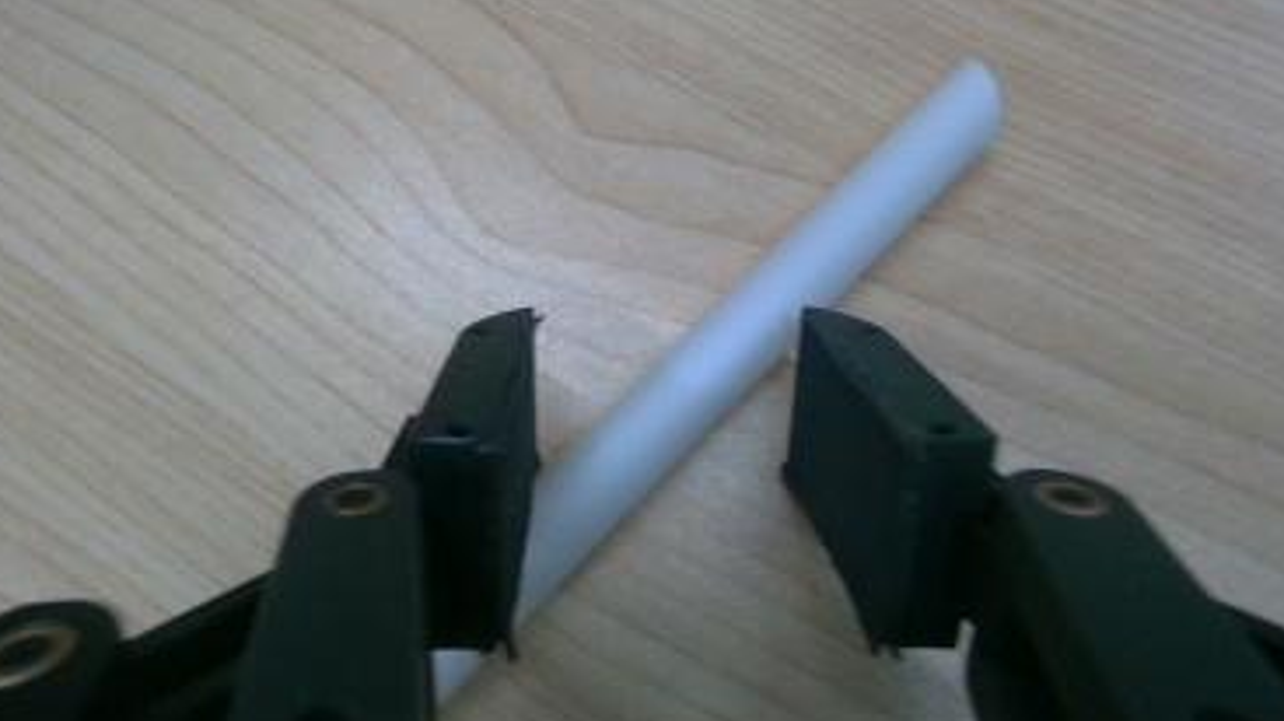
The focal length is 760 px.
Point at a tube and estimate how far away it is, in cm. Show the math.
Pixel: (809, 271)
Edges: (716, 308), (772, 365)
Apparent size = √((772 - 716)² + (365 - 308)²) = 80 px
Real size ≈ 1.2 cm
Depth = focal length · real size / apparent size = 760 · 1.2 / 80 = 11.4 cm
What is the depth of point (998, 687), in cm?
6.6
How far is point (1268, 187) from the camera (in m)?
0.119
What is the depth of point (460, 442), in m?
0.068
